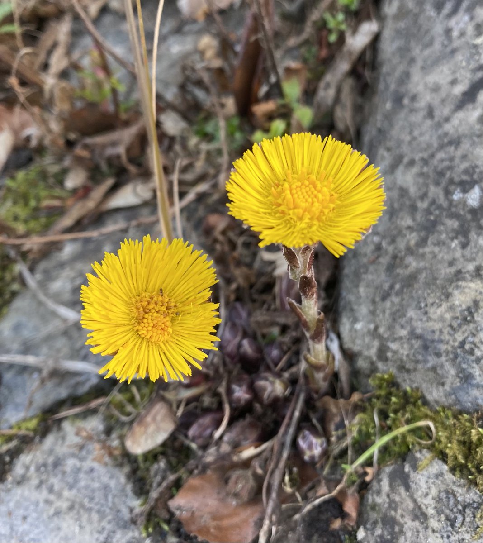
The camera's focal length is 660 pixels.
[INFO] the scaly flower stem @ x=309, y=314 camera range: 139mm
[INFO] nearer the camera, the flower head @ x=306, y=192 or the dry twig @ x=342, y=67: the flower head
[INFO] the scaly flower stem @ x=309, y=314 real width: 5mm
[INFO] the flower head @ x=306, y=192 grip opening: 30mm
